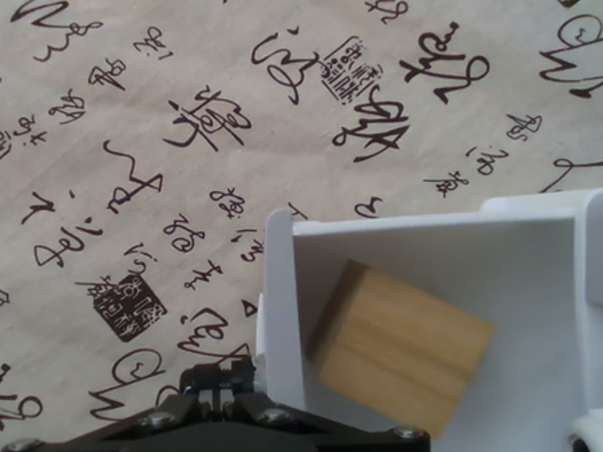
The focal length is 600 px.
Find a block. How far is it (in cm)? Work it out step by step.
Pixel: (399, 345)
Endpoints: (366, 405), (423, 292)
Size in pixels = √((423 - 366)² + (405 - 292)²) = 127 px
Actual size ≈ 5.8 cm
Depth = focal length · actual size / size in pixels = 600 · 5.8 / 127 = 27.4 cm
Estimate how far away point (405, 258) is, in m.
0.330
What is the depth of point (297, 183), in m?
0.332
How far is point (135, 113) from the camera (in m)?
0.330
